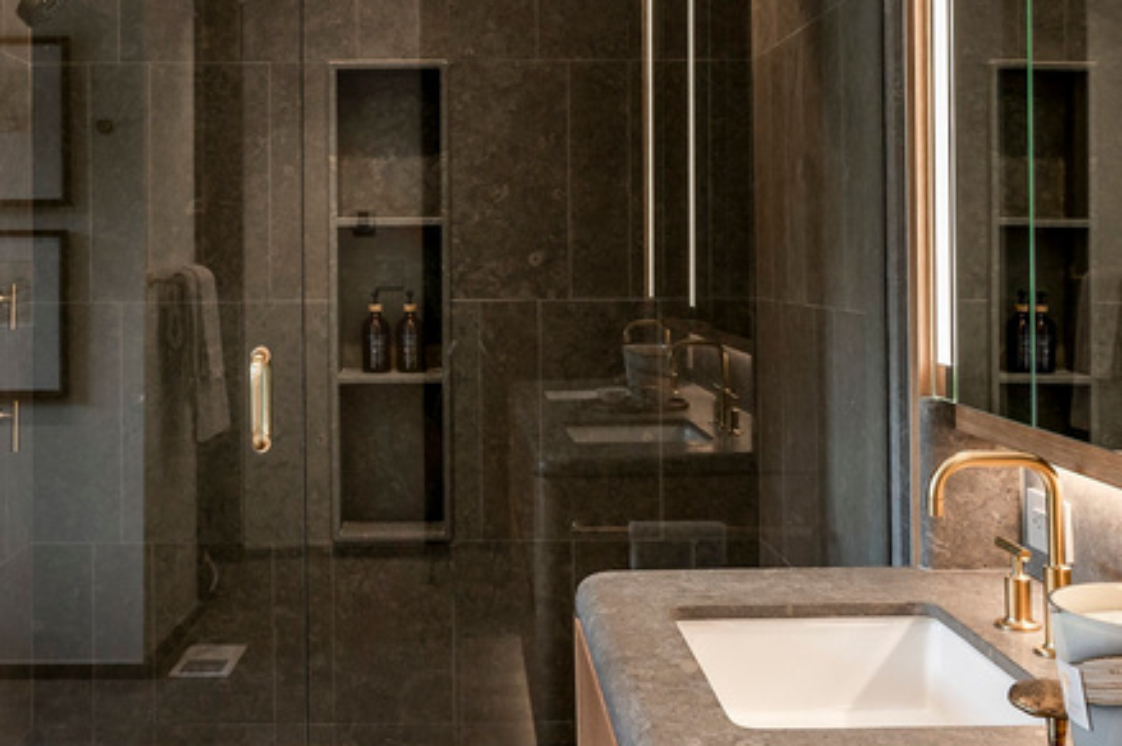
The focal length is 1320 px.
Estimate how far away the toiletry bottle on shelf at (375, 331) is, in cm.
235.9
